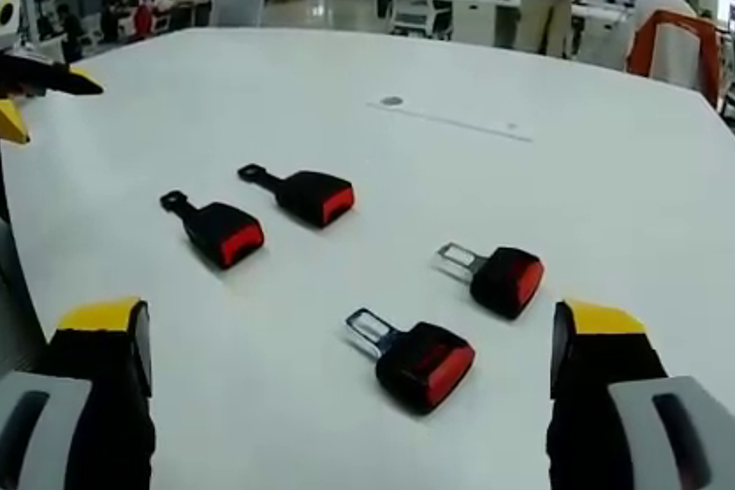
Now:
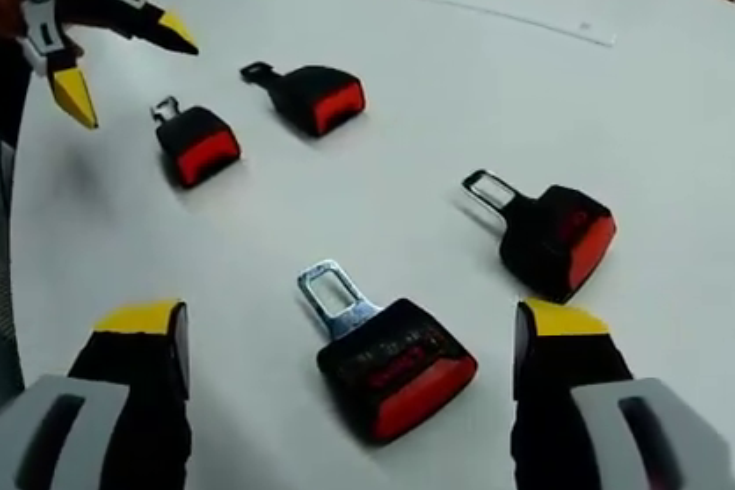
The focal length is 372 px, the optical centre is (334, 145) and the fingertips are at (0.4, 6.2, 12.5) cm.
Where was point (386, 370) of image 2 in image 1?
[425, 358]
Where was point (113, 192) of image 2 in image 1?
[149, 270]
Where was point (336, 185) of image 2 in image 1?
[346, 260]
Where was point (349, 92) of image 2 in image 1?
[344, 193]
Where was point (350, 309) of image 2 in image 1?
[385, 336]
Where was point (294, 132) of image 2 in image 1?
[300, 223]
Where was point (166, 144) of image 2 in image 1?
[199, 233]
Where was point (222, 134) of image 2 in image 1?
[252, 226]
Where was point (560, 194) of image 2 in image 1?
[504, 252]
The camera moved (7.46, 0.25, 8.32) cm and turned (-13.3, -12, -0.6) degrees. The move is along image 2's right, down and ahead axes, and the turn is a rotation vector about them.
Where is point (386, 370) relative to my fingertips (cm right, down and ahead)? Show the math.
In image 1: (425, 358)
Lens distortion: too large to triangulate
Depth by eye ≈ 11.3 cm
Right of the camera ≈ 1.8 cm
Down from the camera ≈ 8.0 cm
From the fingertips = (right, down, depth) − fingertips = (1.8, 8.0, 11.3) − (0.4, 6.2, 12.5) = (1.4, 1.8, -1.2) cm
Between the fingers? maybe
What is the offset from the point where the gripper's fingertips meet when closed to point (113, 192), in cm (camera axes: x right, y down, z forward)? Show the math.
In image 1: (149, 270)
Lens distortion: significant, but it mostly cancels in the depth
With the camera's turn undone = (149, 270) rotated by (13.3, 12, 0.6) degrees = (244, 172)
Disparity in x = 244 − 113 = 131 px
Pixels from centre = 244 − 334 = -90 px
Depth = (focal length × move right − pixels from centre × move ahead) ÷ disparity = (372 × 7.46 − (-90) × 8.32) ÷ 131 = (2775.12 − (-748.8)) ÷ 131 = 3523.92 ÷ 131 = 26.9 cm
Right of the camera ≈ -18.5 cm
Down from the camera ≈ 3.9 cm
From the fingertips = (right, down, depth) − fingertips = (-18.5, 3.9, 26.9) − (0.4, 6.2, 12.5) = (-18.9, -2.3, 14.4) cm
Between the fingers? no
